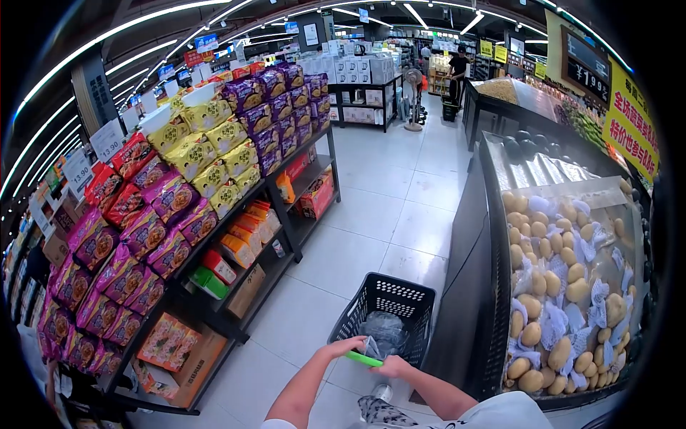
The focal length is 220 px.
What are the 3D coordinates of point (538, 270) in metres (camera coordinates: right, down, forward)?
(0.625, 0.132, 0.432)

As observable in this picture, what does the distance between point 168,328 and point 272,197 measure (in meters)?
0.995

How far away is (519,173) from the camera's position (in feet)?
2.654

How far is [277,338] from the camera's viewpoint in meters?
1.288

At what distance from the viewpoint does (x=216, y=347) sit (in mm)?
1107

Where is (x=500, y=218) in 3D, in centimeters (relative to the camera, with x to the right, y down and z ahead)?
(66.5, -3.2, 68.3)

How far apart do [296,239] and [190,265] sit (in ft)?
3.113

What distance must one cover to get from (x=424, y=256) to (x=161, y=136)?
195.6 centimetres

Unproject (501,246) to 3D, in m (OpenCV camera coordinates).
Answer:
(0.625, 0.074, 0.628)

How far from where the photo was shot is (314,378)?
1.297 ft

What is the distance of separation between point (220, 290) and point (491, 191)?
1504 mm

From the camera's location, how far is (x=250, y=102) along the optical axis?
36.83 inches

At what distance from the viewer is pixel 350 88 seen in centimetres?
290.1

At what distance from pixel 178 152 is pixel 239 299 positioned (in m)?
0.954

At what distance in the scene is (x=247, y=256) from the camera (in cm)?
120.2

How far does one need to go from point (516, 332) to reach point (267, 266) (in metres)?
1.566

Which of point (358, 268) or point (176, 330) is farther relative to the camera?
point (358, 268)

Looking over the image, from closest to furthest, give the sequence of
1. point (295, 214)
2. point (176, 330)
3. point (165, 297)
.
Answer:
point (165, 297)
point (176, 330)
point (295, 214)

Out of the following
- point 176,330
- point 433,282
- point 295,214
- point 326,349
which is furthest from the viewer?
point 295,214

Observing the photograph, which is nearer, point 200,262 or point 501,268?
point 501,268

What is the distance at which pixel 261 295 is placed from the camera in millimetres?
1460

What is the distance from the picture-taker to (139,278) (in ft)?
1.955
